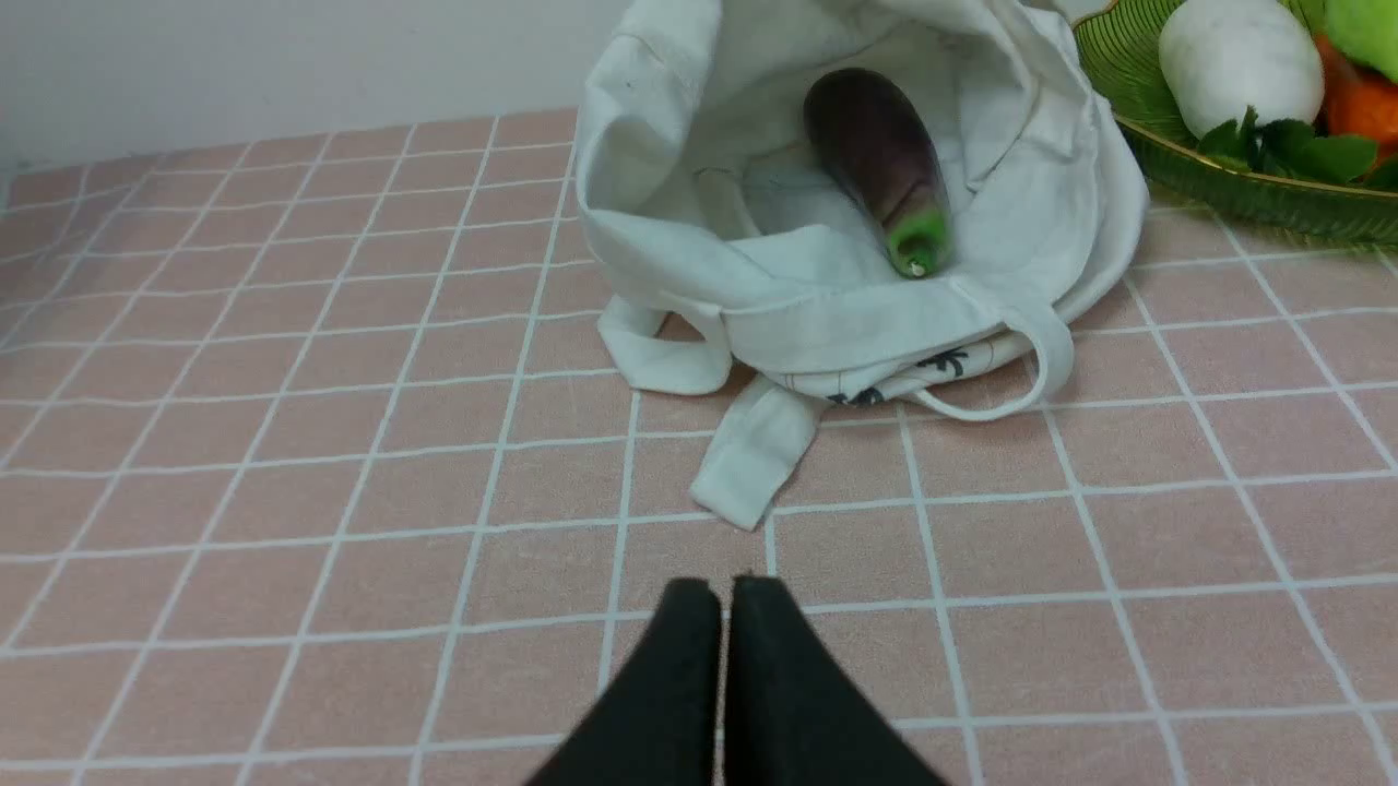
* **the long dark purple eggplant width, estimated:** 3.8 cm
